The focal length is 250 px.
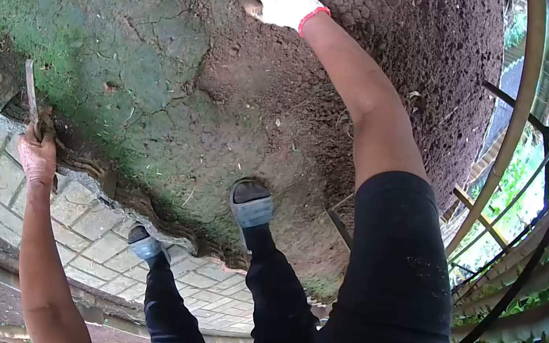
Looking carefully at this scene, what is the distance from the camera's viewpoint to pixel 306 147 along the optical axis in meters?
0.67

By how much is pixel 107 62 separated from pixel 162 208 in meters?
0.38

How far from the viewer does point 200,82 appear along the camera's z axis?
0.45 meters

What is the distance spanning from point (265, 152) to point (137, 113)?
308mm

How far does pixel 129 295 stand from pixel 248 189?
91.4 cm

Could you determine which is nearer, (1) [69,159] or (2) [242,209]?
(1) [69,159]

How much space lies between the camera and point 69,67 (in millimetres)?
288

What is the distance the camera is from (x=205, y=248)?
675mm

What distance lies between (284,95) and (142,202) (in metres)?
0.41

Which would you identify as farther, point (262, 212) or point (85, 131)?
point (262, 212)

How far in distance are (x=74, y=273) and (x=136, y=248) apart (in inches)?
16.21

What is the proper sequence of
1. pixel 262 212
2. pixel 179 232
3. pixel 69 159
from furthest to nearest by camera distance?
pixel 262 212, pixel 179 232, pixel 69 159

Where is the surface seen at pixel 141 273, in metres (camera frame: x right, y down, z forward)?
(-0.533, 0.430, 0.844)

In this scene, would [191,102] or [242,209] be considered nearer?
[191,102]

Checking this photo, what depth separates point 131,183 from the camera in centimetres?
49.5

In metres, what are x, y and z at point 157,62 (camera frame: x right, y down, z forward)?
(-0.196, -0.187, 0.356)

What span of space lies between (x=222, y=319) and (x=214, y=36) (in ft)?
5.88

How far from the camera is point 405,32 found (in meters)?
0.48

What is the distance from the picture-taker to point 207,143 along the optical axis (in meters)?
0.50

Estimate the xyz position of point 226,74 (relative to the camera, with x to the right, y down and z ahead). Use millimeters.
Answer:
(-95, -199, 472)

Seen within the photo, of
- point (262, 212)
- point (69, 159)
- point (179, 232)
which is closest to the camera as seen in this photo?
point (69, 159)

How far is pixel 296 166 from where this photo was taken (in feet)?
2.22

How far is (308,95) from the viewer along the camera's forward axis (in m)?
0.55
